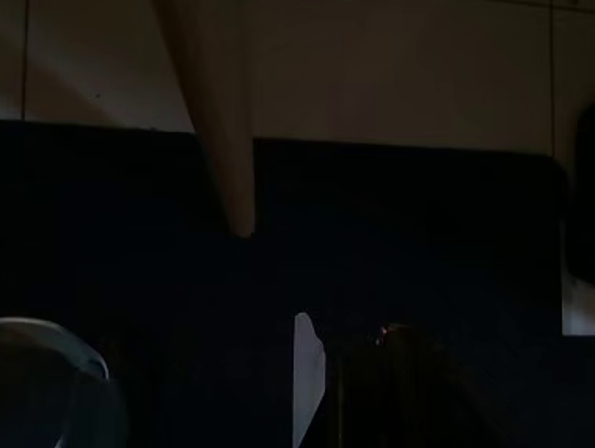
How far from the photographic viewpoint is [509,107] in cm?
67.4

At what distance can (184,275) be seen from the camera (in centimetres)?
60.6

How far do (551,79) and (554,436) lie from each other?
0.380 m

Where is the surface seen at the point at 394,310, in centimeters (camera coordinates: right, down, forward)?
(9.9, 8.8, 63.0)

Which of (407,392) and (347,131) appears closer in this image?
(407,392)

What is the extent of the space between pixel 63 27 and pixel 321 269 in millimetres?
338

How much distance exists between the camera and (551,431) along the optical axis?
0.637 metres

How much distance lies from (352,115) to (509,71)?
182 mm

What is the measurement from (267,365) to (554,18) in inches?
19.09

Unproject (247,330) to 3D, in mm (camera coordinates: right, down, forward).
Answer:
(-47, 103, 607)

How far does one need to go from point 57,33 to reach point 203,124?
0.324 metres

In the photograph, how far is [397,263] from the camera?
0.638 metres

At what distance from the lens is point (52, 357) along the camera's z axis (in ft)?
1.032

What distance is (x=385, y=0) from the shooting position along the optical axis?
0.672 metres

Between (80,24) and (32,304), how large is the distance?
269 millimetres

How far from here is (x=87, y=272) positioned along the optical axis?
0.594m

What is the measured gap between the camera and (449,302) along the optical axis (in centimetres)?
64.0

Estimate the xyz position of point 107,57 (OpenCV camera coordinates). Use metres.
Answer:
(-0.181, -0.158, 0.626)

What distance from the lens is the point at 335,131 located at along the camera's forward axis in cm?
64.7

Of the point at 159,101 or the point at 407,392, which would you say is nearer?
the point at 407,392
